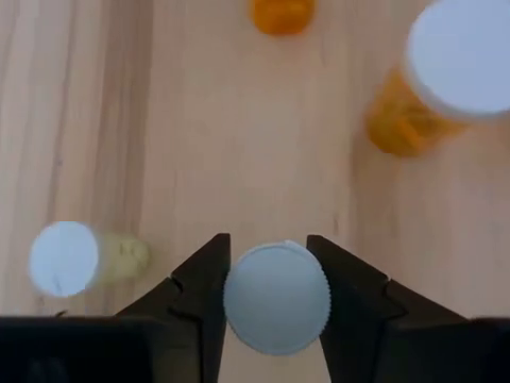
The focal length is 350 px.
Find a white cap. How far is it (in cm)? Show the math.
Position in the image: (276, 290)
Opposite edges: (268, 245), (285, 355)
Apparent span = sqrt((285 - 268)^2 + (355 - 245)^2) = 111 px
Real span ≈ 2.5 cm
Depth = focal length * real span / apparent span = 350 * 2.5 / 111 = 7.9 cm
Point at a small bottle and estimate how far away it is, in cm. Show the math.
Position in the image: (83, 259)
Opposite edges: (88, 227), (88, 288)
Apparent span = 288 - 227 = 61 px
Real span ≈ 2.1 cm
Depth = focal length * real span / apparent span = 350 * 2.1 / 61 = 12.0 cm
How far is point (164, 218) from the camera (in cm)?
18.4
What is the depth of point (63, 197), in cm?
19.0
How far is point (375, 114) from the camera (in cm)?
16.9
